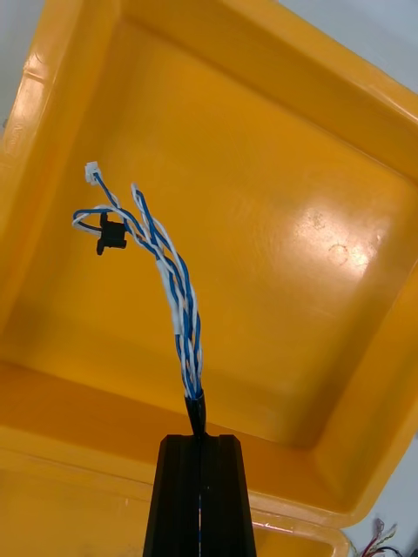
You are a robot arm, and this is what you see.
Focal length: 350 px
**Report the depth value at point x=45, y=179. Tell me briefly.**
I'd say 23.0 cm.

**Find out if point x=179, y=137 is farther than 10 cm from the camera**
Yep.

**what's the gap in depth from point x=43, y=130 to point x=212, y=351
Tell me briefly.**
Approximately 11.1 cm.

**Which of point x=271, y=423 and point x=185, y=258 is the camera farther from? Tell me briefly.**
Probably point x=271, y=423.

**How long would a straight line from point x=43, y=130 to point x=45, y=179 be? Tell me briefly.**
They're about 5.2 cm apart.

